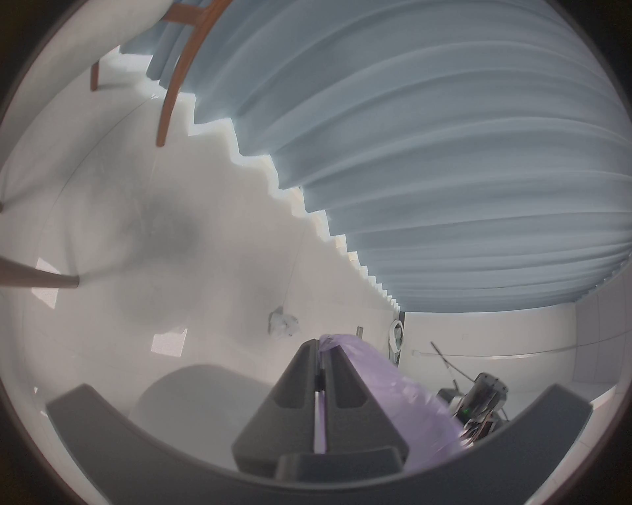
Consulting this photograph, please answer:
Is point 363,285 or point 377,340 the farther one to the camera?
point 377,340

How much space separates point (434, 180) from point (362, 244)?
1.932ft

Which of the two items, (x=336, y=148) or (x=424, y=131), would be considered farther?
(x=336, y=148)

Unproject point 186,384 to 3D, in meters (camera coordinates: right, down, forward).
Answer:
(-0.367, 0.378, 0.337)

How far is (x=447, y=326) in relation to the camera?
5.982ft

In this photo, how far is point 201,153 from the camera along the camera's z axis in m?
0.435

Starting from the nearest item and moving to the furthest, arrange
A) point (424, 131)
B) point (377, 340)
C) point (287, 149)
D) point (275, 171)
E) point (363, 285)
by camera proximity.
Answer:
point (424, 131) < point (287, 149) < point (275, 171) < point (363, 285) < point (377, 340)

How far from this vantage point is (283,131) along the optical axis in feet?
1.475

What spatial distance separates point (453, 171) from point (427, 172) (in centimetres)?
8.3

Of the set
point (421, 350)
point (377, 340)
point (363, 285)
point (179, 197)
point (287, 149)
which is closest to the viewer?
point (179, 197)

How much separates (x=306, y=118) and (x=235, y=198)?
34.0cm

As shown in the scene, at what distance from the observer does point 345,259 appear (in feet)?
3.639

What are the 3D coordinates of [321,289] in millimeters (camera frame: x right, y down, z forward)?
(35, 193, 880)

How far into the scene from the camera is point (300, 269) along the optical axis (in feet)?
2.503

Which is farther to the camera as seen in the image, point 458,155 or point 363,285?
point 363,285

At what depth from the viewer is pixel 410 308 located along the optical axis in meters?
2.098

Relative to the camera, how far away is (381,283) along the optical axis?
1.504 metres

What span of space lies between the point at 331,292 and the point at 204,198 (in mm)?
767

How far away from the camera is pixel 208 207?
0.458m

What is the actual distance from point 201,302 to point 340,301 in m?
0.776

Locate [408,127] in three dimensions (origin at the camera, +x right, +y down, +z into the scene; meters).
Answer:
(0.240, -0.323, 0.347)

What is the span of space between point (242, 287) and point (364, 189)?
1.796 feet

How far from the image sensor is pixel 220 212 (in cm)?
49.0
